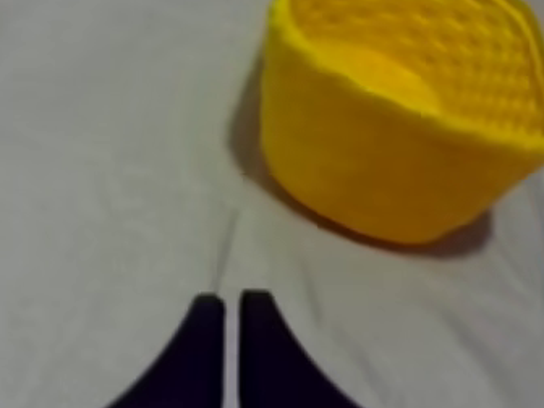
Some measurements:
Q1. What is the depth value of the spot at (x=276, y=276)? Reply in plain English.
A1. 32.8 cm or so.

Q2. What is the depth value of the spot at (x=426, y=117)? Reply in plain English.
A2. 27.8 cm or so.

Q3. What is the depth value of the spot at (x=187, y=73)? Reply in plain English.
A3. 41.1 cm or so.

Q4. What is the depth value of the spot at (x=408, y=110)? Reply in plain English.
A4. 27.7 cm or so.

Q5. What is the depth value of the spot at (x=175, y=182)? Reply in plain English.
A5. 34.9 cm or so.

Q6. What is the depth value of the spot at (x=434, y=143)? Reply in plain English.
A6. 28.9 cm or so.

Q7. Calculate the distance from the spot at (x=408, y=110) to the spot at (x=187, y=73). Reply in plain English.
A7. About 18.4 cm apart.

